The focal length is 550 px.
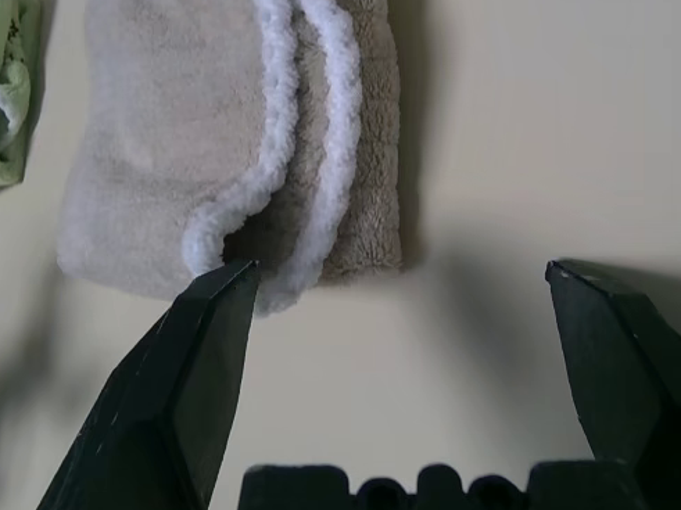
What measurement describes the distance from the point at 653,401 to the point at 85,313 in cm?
30.5

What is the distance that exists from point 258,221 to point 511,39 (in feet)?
0.284

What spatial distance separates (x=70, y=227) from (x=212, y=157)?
72 millimetres

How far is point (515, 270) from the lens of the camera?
0.138 metres

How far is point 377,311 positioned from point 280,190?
4.7 cm

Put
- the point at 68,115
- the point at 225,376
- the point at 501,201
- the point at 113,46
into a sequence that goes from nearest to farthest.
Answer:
the point at 225,376 → the point at 501,201 → the point at 113,46 → the point at 68,115

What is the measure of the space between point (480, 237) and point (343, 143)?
0.045 m

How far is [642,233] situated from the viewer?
0.390 feet

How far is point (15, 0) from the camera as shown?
0.422m

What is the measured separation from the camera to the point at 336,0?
0.489ft

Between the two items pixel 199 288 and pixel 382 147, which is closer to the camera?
pixel 199 288

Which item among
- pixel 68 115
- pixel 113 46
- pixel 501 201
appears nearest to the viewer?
pixel 501 201

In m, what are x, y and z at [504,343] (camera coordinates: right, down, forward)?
(0.041, 0.022, 0.139)

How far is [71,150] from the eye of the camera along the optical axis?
0.363m

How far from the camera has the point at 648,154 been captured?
4.70 inches

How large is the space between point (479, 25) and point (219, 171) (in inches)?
3.41

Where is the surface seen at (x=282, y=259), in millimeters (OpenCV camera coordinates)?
(-16, 1, 156)

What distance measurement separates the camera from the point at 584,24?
0.435 ft

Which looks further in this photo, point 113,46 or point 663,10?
point 113,46

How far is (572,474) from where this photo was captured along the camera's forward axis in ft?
0.211

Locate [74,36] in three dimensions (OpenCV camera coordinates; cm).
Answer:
(-19.1, -15.7, 38.8)

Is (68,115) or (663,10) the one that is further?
(68,115)

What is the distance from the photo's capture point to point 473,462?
0.461 feet
